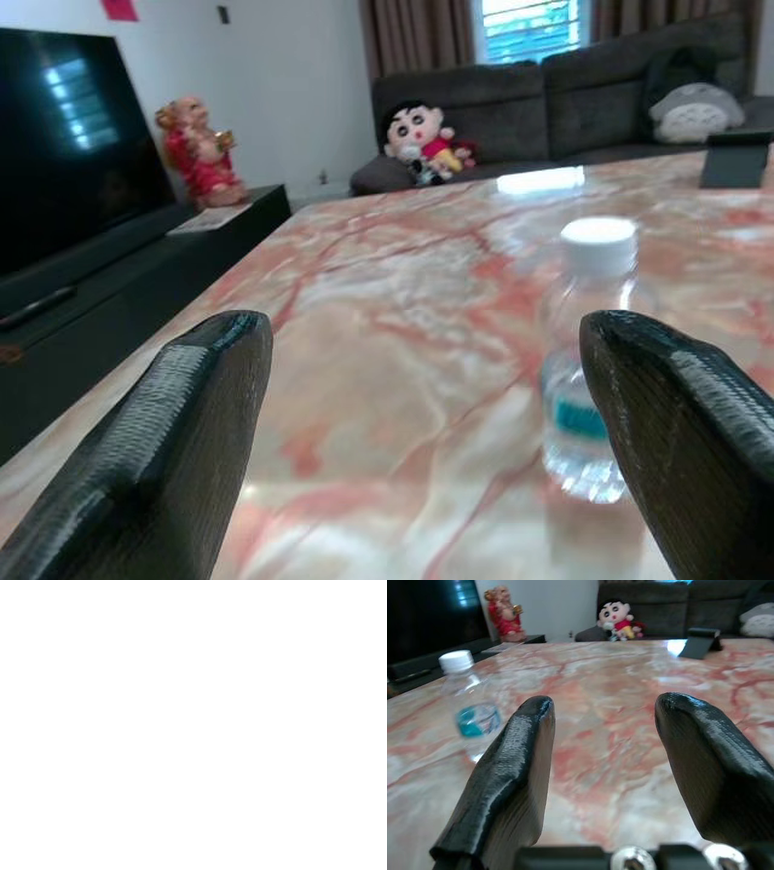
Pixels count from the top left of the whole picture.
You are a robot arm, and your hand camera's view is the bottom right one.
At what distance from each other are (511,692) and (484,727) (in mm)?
251

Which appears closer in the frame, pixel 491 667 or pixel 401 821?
pixel 401 821

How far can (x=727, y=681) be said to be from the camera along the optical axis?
46.5 centimetres

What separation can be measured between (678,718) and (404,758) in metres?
0.393

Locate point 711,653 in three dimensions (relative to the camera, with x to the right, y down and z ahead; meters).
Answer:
(0.337, -0.173, 0.628)

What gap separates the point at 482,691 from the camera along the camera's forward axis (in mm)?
289

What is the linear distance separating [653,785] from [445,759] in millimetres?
272

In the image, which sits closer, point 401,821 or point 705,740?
point 705,740

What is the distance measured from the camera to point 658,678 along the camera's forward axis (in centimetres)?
51.4

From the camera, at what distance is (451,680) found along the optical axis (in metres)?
0.268

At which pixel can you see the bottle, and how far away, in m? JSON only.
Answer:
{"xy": [472, 707], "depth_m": 0.284}

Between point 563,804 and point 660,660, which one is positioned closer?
point 563,804

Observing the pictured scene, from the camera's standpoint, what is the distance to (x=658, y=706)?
9.6cm

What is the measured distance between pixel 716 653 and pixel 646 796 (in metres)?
0.535

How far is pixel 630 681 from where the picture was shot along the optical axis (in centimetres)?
51.3

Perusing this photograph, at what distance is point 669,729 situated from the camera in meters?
0.086

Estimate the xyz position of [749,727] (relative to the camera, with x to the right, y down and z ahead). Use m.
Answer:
(0.227, 0.008, 0.328)

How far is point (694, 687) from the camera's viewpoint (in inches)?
17.98
